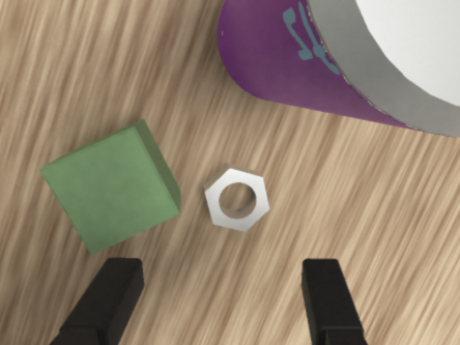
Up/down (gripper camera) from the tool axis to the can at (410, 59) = Up
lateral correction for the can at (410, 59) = 29 millimeters to the right
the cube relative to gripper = 40 millimeters to the left; 17 millimeters up; 29 millimeters forward
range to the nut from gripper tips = 62 millimeters
